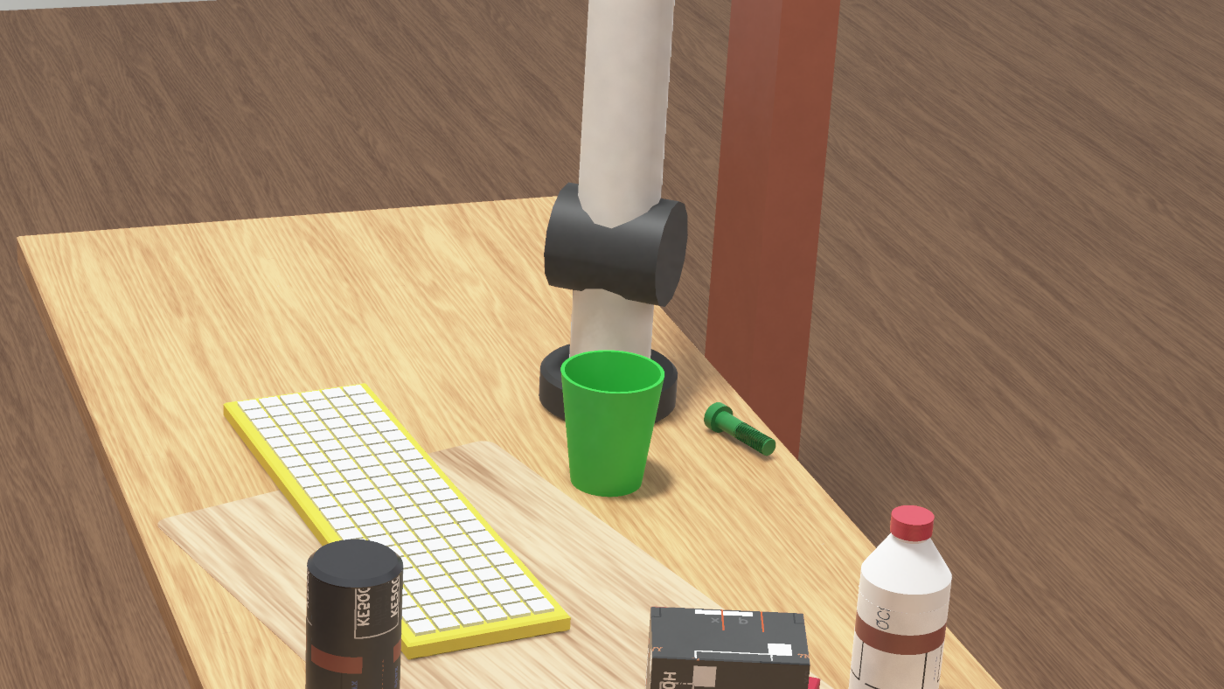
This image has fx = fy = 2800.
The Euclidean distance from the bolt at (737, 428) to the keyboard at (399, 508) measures 0.3 m.
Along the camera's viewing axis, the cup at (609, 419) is 2.3 m out.
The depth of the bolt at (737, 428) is 2.4 m.
